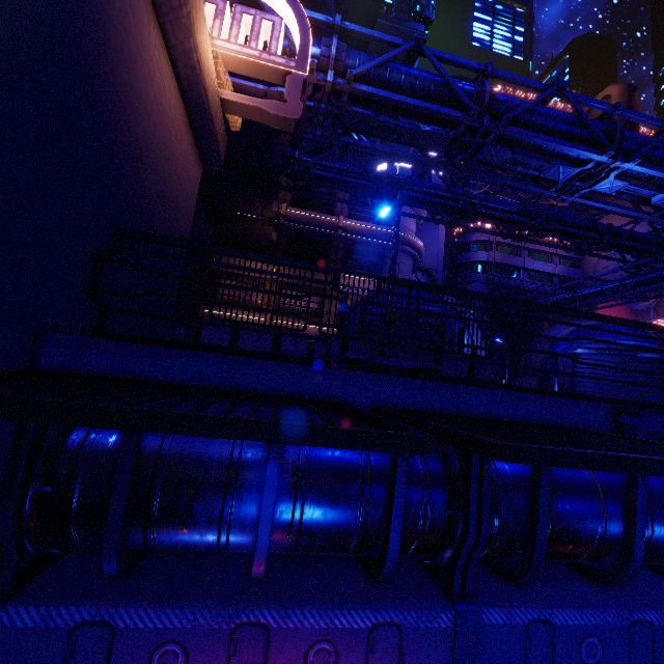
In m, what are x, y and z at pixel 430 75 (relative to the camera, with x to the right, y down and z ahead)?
(3.08, -8.07, 10.43)

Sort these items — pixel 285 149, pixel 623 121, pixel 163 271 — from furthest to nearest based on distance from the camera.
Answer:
pixel 623 121, pixel 285 149, pixel 163 271

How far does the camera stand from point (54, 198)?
3240mm

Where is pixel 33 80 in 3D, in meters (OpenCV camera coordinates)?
(-2.51, -2.12, 2.80)

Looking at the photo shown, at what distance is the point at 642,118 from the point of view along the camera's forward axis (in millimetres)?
11742

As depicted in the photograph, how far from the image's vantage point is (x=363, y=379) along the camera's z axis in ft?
12.7

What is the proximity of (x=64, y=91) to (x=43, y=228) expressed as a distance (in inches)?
52.3

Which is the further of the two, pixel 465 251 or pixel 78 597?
pixel 465 251

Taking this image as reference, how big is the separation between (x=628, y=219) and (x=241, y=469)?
56400 mm

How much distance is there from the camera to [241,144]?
50.0 ft

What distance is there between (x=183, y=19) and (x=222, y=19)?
3928mm

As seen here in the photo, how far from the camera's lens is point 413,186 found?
18.7 metres

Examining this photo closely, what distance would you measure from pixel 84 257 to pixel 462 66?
40.8ft

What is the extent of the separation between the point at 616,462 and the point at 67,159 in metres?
5.11

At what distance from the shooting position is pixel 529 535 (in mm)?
4316

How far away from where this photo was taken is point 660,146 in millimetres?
11891

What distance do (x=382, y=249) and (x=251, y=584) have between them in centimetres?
2848

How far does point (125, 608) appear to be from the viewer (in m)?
3.32

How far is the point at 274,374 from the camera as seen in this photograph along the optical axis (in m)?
3.68

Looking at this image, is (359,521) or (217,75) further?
(217,75)

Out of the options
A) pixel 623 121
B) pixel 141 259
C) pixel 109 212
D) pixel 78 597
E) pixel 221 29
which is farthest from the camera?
pixel 623 121

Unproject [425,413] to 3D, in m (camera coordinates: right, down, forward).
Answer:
(1.10, 0.95, 3.88)

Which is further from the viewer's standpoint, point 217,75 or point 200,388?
point 217,75
